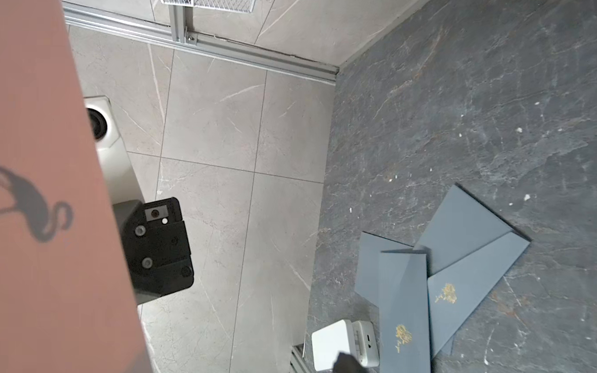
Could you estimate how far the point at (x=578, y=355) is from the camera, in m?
0.295 meters
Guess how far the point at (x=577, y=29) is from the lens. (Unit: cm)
33.6 centimeters
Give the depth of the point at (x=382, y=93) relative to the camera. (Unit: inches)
24.2 inches
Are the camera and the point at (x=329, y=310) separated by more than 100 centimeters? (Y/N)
N
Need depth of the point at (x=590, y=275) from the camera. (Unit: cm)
29.7 centimeters
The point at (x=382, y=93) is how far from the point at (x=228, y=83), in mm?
391 millimeters
